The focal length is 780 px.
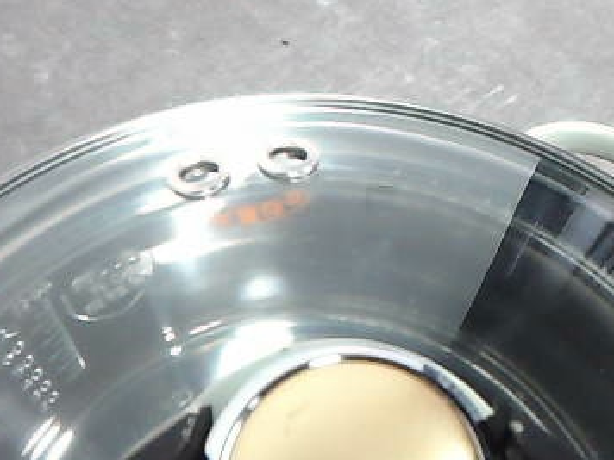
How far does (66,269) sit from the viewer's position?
0.700 feet

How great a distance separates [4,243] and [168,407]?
0.06 m

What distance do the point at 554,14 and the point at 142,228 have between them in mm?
315

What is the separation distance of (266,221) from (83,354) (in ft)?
0.21

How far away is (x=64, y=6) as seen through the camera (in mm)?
433

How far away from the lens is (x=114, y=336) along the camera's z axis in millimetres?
223

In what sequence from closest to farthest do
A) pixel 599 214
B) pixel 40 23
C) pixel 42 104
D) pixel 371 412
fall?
pixel 371 412, pixel 599 214, pixel 42 104, pixel 40 23

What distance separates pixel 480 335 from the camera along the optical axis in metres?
0.23

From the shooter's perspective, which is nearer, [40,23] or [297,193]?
[297,193]

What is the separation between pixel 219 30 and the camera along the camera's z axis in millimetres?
429

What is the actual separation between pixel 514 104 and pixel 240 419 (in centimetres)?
33.0

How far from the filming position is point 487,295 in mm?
227

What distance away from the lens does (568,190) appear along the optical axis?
0.696 feet

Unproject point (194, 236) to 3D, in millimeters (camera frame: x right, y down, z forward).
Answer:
(-31, 2, 221)

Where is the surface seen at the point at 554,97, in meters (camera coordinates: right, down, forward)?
(0.130, -0.070, 0.411)

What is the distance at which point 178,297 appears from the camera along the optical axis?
226 millimetres

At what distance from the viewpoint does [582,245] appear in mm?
212

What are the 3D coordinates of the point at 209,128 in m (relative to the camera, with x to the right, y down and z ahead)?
(-0.026, -0.027, 0.216)

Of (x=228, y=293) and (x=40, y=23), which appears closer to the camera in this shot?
(x=228, y=293)

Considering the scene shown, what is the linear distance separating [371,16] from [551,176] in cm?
25.0

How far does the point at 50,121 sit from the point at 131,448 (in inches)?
8.51

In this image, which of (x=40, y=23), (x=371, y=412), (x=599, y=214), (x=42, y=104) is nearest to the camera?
(x=371, y=412)

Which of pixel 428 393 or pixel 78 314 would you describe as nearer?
pixel 428 393
